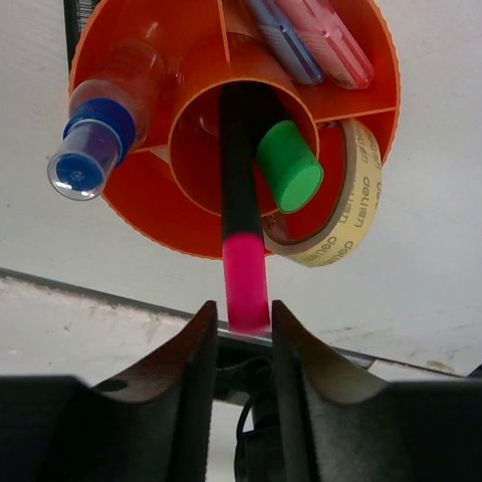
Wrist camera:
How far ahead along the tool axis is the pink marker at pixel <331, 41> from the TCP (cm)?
About 9.4 centimeters.

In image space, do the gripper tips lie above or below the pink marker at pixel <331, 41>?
Below.

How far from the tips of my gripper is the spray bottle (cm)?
About 7.3 centimeters.

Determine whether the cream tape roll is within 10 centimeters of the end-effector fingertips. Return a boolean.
True

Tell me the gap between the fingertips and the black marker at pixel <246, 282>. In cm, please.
About 1.6 centimeters.

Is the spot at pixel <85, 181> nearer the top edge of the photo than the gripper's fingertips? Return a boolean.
True.

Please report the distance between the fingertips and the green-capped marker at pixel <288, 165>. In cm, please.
About 5.7 centimeters.

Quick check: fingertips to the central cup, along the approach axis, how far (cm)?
About 7.8 centimeters.

